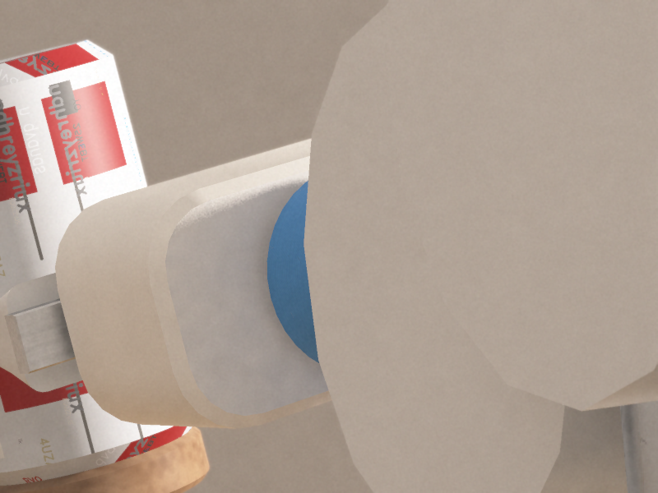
Input: I'd like the distance from the camera to the spot at pixel column 122, row 191. Use inches. A rough figure will do.
Output: Somewhere near 34 inches.
Input: Okay, the spot at pixel column 298, row 234 versus the spot at pixel column 361, row 231: which one's closer to the camera?
Output: It's the spot at pixel column 361, row 231.
Input: Is the spot at pixel column 576, row 456 or is the spot at pixel column 58, row 220 the farther one from the camera?
Output: The spot at pixel column 58, row 220 is deeper.
Input: Is the spot at pixel column 11, row 245 in excess of 60 inches from the lens? Return a boolean.
Output: False
Input: I'd like the distance from the camera to the spot at pixel column 464, row 182. Use inches. A rough figure will do.
Output: That's 20 inches.
Input: how far is the spot at pixel column 361, row 231 from the spot at pixel column 464, row 182 in real life
Use inches. A rough figure will do.
Output: Best guess: 3 inches.
